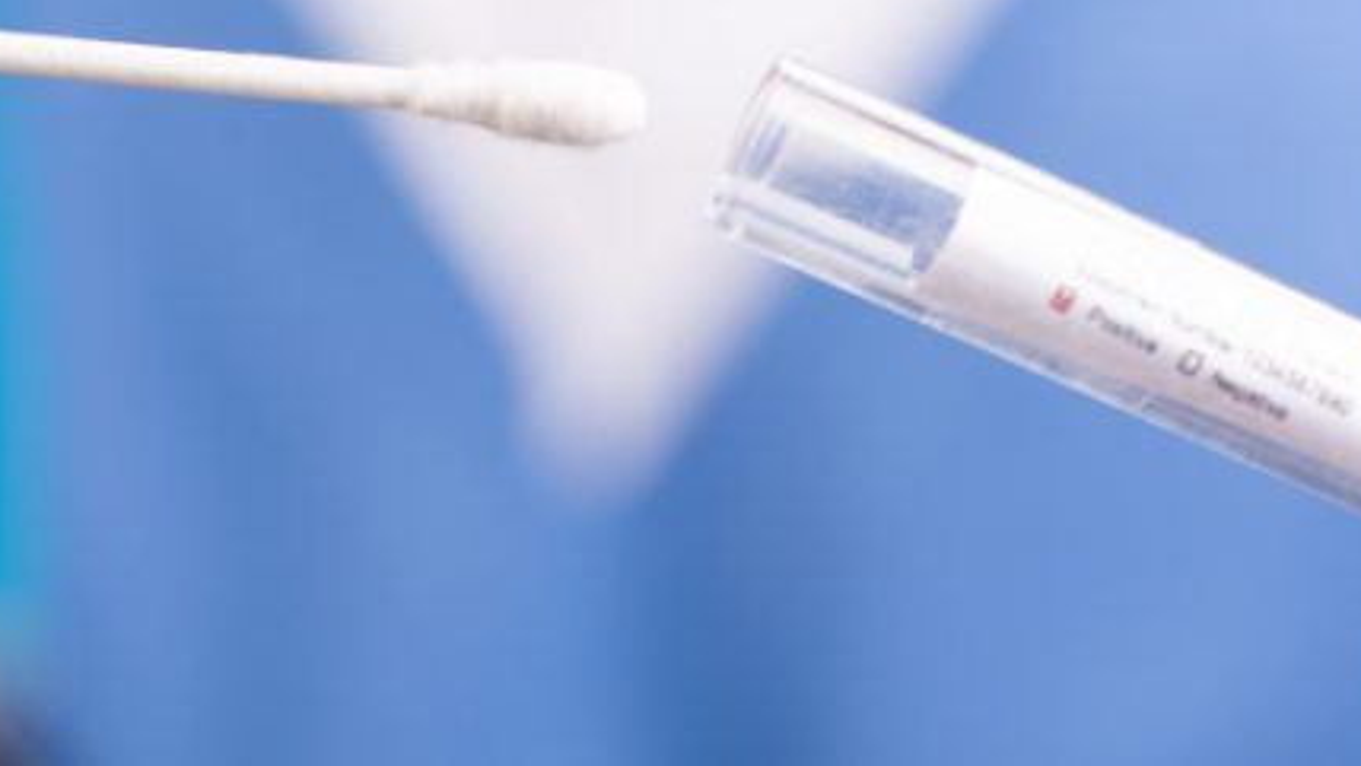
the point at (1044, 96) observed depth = 54.9cm
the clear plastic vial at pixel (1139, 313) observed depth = 32.6cm
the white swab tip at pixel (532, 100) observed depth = 30.8cm
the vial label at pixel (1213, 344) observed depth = 32.6cm
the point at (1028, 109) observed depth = 54.9cm
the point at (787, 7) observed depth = 57.0cm
